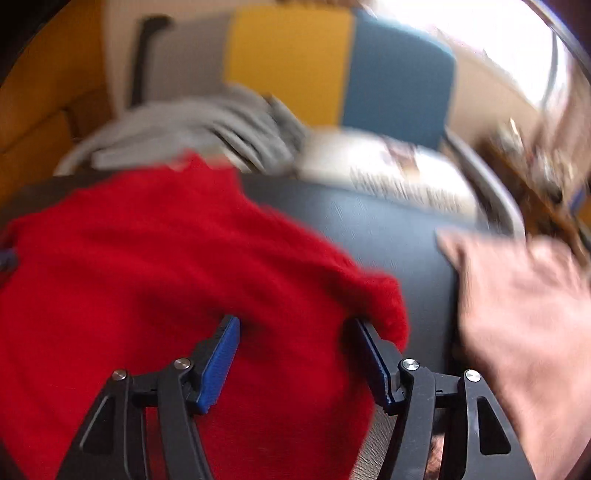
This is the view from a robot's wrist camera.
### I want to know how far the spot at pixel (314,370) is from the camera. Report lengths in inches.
4.5 in

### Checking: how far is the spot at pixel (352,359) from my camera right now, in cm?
11.8 cm

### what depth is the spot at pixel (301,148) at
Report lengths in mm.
580 mm

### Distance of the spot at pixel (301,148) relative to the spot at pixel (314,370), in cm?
59.1 cm

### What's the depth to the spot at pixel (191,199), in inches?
7.9 in

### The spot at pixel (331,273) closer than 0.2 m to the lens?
yes

